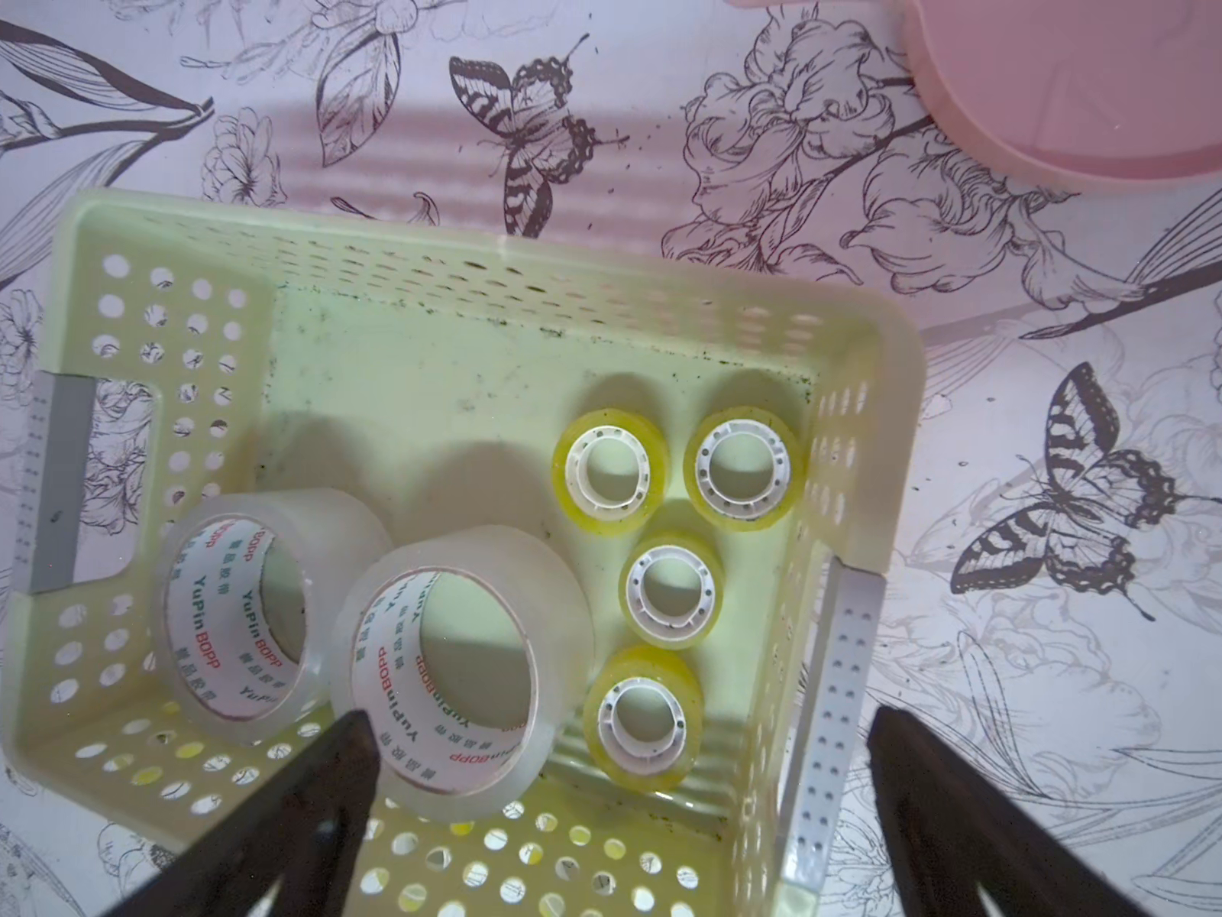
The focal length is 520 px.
How wide does the hand have to open to take the yellow tape roll at (646,766)?
4.9 cm

How far back from the lens is the yellow tape roll at (646,766)?
21.1 cm

